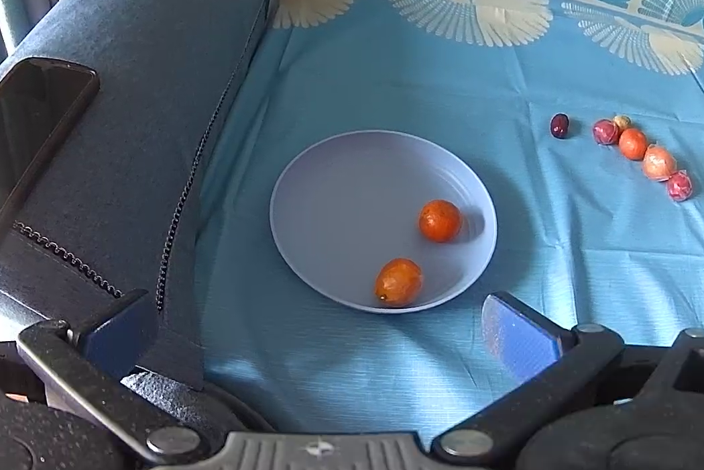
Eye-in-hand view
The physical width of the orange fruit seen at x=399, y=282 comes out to thirty-three millimetres.
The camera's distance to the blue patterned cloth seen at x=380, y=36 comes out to six hundred forty-two millimetres.
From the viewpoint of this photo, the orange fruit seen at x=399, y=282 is three hundred sixty-seven millimetres away.
